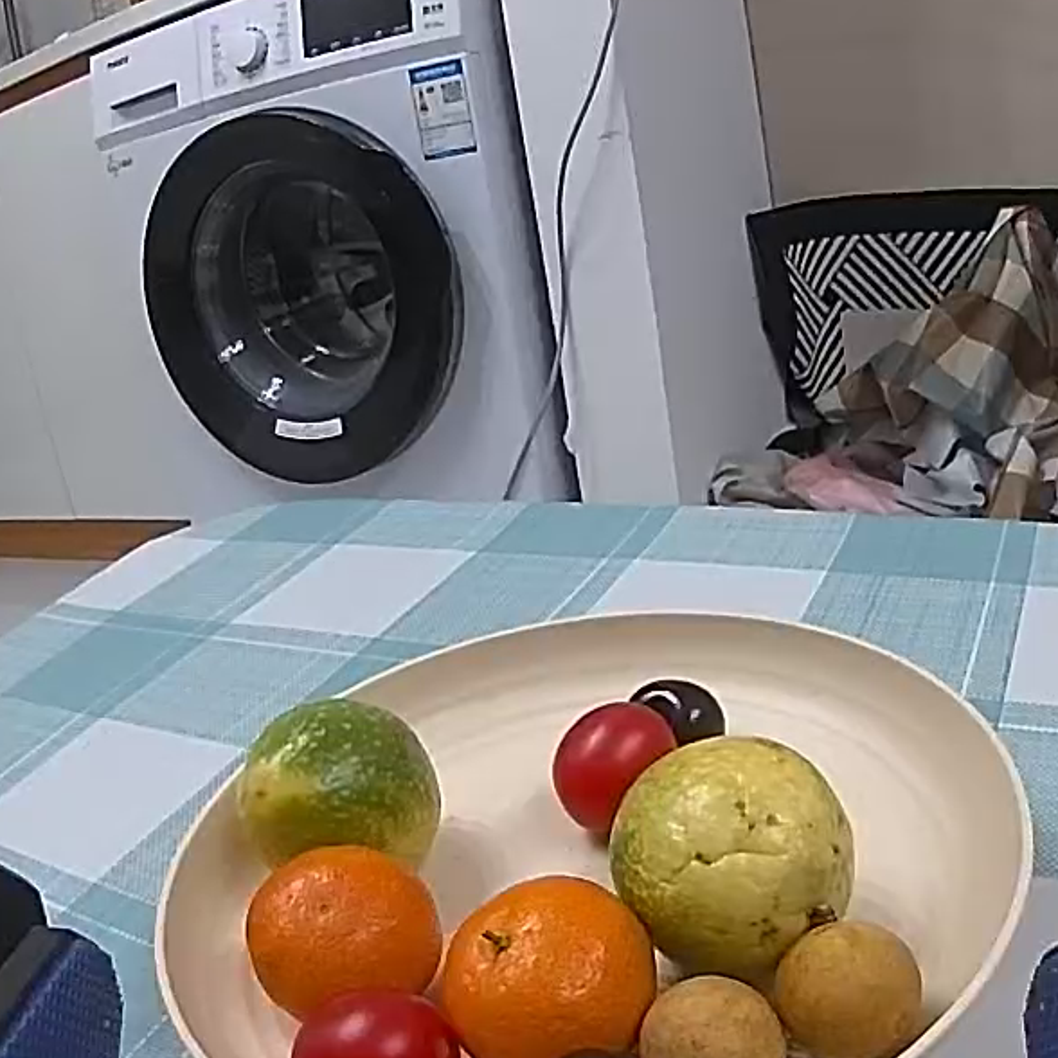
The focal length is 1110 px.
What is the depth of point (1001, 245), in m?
1.365
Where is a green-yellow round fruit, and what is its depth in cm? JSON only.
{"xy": [726, 839], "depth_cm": 19.8}
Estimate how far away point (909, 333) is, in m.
1.460
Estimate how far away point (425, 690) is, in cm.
31.9
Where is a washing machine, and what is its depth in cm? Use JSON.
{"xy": [317, 245], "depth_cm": 150.3}
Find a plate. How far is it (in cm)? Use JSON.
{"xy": [916, 765], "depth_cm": 26.3}
